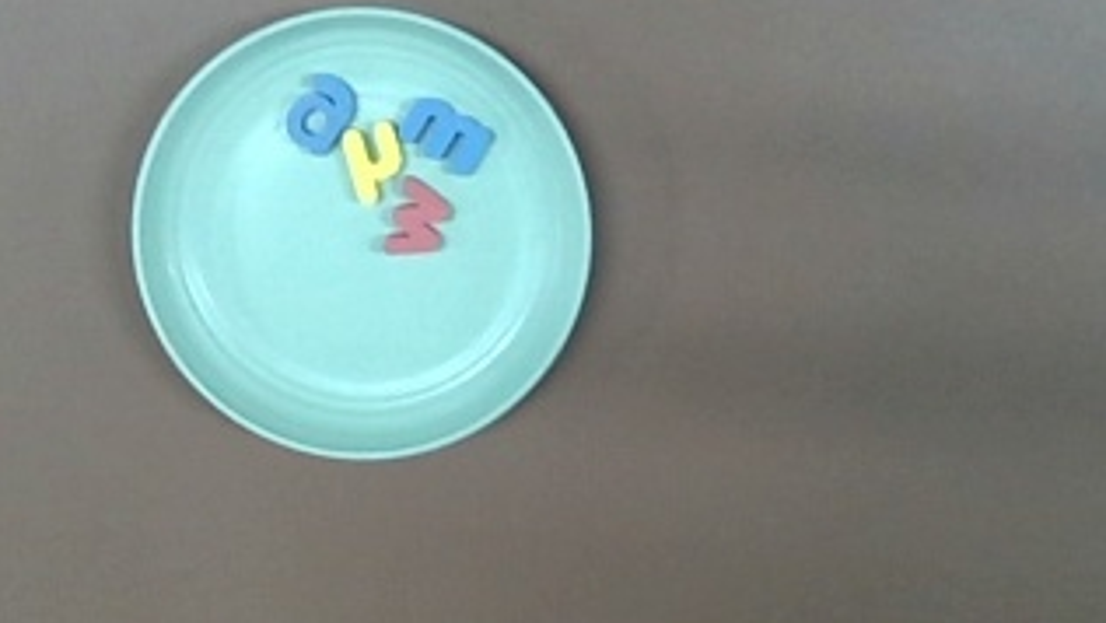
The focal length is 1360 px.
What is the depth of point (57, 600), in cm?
64.6
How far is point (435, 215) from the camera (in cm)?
60.4
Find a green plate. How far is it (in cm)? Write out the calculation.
Pixel: (306, 327)
Opposite edges: (131, 234), (593, 234)
Size in the image = 593 - 131 = 462 px
Real size ≈ 20.1 cm
Distance = focal length * real size / size in the image = 1360 * 20.1 / 462 = 59.2 cm
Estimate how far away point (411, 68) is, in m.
0.593
